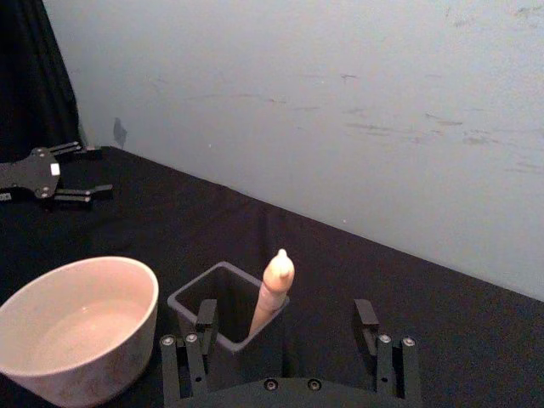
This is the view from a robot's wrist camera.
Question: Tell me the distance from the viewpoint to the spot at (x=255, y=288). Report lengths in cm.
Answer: 22.5 centimeters.

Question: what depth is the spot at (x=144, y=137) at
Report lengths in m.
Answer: 0.769 meters.

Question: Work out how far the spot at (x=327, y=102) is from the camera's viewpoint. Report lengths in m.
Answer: 0.449 meters.

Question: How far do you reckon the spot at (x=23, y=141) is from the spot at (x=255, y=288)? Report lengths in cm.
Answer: 96.9 centimeters.

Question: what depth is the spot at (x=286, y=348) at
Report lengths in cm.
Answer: 32.6 centimeters.

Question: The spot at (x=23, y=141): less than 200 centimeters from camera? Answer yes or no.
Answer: Yes.

